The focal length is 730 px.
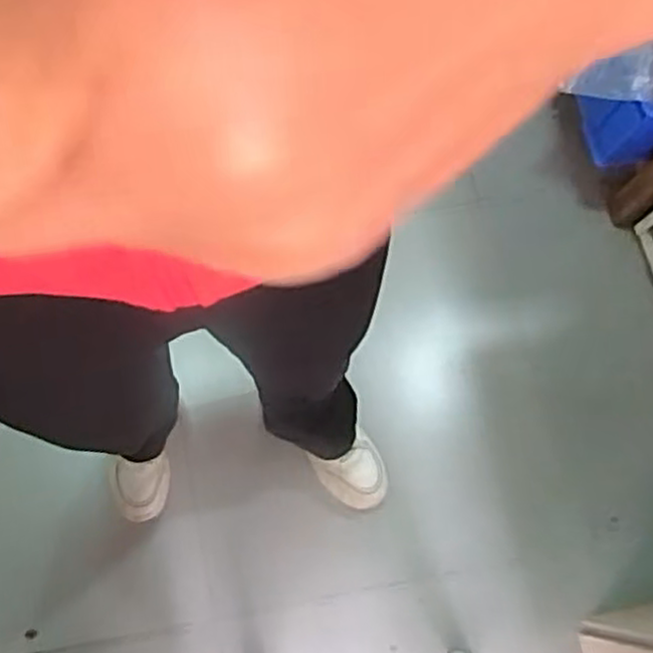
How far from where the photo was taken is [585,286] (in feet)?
4.70

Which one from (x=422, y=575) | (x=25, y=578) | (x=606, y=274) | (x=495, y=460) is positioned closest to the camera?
(x=25, y=578)

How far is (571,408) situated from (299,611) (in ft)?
1.95

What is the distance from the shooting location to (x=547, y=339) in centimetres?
140.3

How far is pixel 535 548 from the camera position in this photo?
48.48 inches

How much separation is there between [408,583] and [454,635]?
0.309 feet

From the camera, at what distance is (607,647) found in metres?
1.02

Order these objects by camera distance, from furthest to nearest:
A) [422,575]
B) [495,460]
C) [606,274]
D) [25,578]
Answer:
[606,274] → [495,460] → [422,575] → [25,578]

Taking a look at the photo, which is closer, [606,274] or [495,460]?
[495,460]

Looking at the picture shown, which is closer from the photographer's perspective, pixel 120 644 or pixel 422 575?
pixel 120 644

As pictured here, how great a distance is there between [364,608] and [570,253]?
2.472ft

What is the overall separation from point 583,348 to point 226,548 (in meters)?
0.73

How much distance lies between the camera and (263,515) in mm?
1150

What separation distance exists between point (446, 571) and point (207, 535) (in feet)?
1.24

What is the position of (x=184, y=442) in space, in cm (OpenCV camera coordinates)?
(-22.7, 18.2, 112.0)

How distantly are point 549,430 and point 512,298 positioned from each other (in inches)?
9.76

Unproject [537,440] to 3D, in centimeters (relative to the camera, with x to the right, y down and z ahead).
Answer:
(34.7, 19.5, 132.9)

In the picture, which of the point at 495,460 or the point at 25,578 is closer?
the point at 25,578

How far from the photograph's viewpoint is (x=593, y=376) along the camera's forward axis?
137.8 cm

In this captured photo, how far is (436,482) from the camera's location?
1.27 meters

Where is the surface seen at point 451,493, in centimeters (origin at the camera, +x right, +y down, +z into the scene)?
(19.5, 27.6, 125.9)

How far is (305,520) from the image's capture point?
1.18m

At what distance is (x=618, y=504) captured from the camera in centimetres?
126.5
